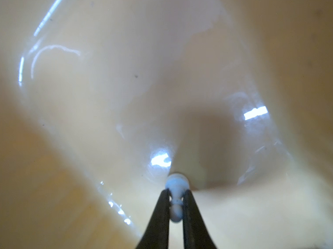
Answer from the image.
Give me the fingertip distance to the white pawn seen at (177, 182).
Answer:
Close to 1.0 centimetres.
